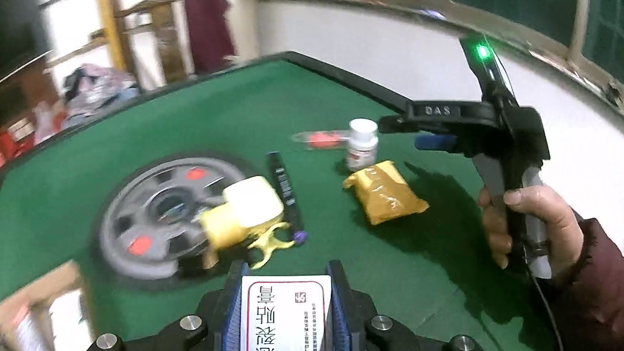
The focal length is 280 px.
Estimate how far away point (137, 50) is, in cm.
158.5
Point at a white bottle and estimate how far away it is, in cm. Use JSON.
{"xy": [363, 131], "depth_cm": 30.0}
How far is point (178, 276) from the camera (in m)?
0.246
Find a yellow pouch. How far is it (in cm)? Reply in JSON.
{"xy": [384, 193], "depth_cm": 27.4}
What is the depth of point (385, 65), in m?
1.145
